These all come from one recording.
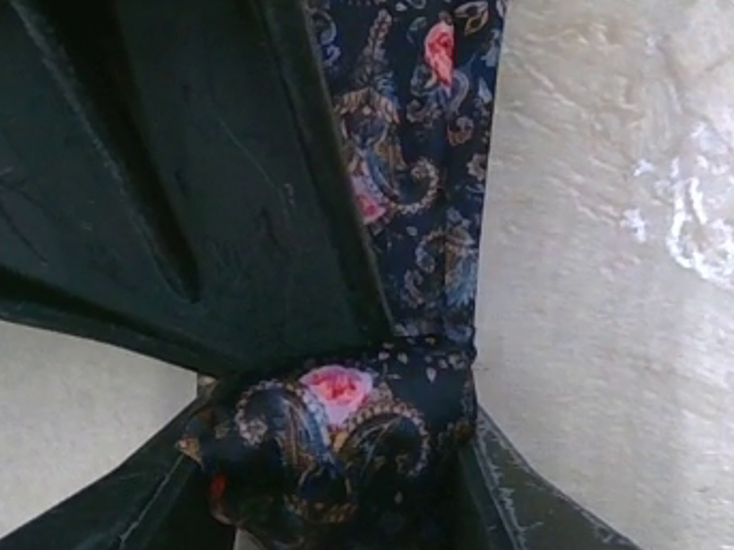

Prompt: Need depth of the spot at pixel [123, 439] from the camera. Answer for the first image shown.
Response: 161 millimeters

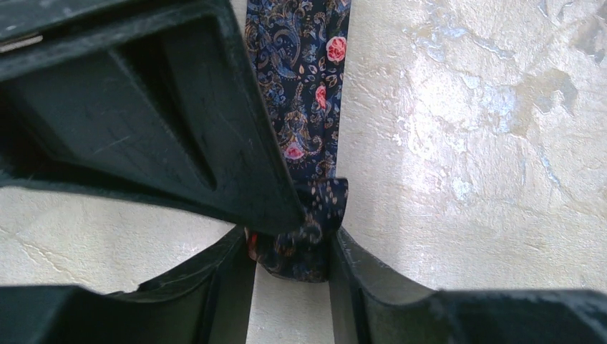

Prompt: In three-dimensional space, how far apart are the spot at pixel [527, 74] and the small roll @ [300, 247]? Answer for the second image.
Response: 141 millimeters

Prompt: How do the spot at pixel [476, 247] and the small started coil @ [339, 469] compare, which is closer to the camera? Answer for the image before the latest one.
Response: the small started coil @ [339, 469]

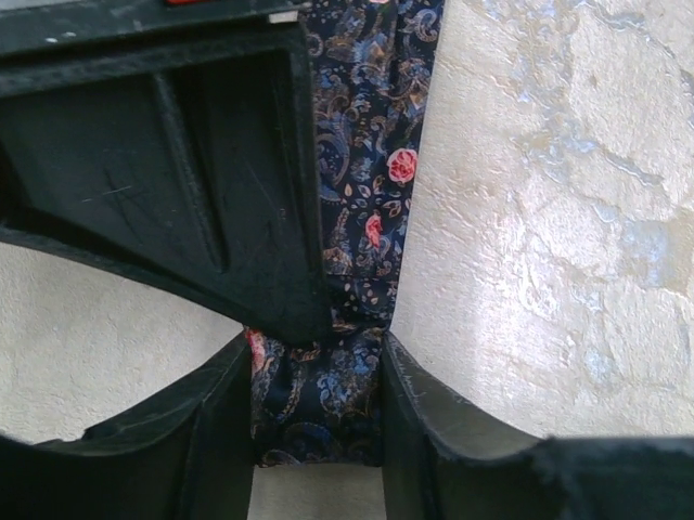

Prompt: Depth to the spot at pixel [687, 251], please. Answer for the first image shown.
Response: 158 millimeters

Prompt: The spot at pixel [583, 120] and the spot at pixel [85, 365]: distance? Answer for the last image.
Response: 196 millimeters

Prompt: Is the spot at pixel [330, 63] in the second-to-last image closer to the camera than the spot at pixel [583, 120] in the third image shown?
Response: yes

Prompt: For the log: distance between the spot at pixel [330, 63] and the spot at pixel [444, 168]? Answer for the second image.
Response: 77 millimeters

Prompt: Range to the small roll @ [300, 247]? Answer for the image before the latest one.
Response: 129 millimeters

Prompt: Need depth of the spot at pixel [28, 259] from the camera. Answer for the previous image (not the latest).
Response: 160 millimeters

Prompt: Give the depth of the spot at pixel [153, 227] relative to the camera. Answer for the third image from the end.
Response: 107 millimeters

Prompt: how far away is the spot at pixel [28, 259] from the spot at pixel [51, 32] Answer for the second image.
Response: 163 millimeters

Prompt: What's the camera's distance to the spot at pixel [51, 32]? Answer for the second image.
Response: 53 millimeters

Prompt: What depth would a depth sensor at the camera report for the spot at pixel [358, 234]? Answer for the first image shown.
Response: 114 millimeters

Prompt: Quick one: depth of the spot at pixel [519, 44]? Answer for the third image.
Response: 179 millimeters

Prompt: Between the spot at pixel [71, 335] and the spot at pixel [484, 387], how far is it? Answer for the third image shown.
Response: 139 millimeters

